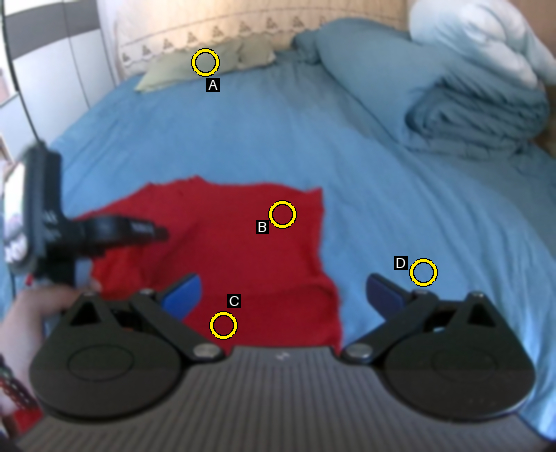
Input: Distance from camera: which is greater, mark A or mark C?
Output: Mark A.
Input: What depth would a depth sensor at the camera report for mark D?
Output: Roughly 10.7 in.
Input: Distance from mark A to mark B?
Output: Roughly 39.4 in.
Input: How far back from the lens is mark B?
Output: Roughly 14.1 in.
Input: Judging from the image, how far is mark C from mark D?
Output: Roughly 9.2 in.
